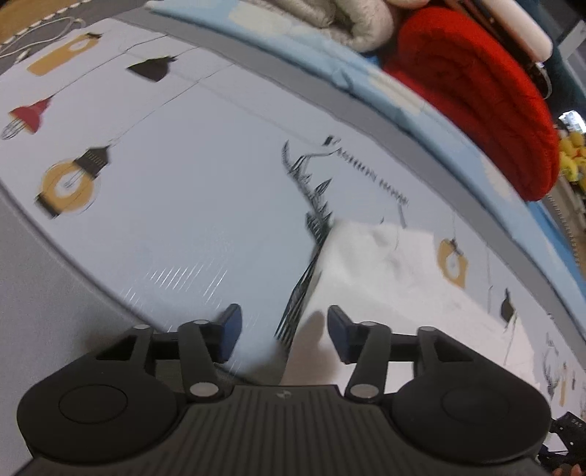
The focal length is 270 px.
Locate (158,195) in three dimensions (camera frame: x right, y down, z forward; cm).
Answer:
(-10.0, -3.8, 19.4)

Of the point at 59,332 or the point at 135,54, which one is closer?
the point at 59,332

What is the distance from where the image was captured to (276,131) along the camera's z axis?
0.270 metres

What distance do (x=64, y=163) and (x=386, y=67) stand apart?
1.986 ft

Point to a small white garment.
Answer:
(385, 271)

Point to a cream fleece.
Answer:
(329, 22)

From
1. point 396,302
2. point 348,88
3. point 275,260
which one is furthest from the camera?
point 348,88

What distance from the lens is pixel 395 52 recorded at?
0.444 meters

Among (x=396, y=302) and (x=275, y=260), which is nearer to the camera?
(x=275, y=260)

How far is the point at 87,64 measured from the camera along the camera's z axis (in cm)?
22.0

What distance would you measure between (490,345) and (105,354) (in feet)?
1.294

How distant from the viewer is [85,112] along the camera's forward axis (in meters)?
0.196

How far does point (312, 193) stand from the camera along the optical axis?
251 millimetres

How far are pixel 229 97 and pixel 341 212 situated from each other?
0.584 ft

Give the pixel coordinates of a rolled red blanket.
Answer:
[476, 95]

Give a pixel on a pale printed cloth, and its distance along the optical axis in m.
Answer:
(372, 299), 0.224 m

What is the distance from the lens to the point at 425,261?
0.271 metres

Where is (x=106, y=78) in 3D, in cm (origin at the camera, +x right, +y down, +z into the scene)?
(-21.0, -19.4, 22.1)

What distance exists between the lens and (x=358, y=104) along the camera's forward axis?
14.46 inches

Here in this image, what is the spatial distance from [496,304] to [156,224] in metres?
0.430

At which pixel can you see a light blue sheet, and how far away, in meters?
[366, 73], 0.390 meters

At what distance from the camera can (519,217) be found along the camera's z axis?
44.0 centimetres
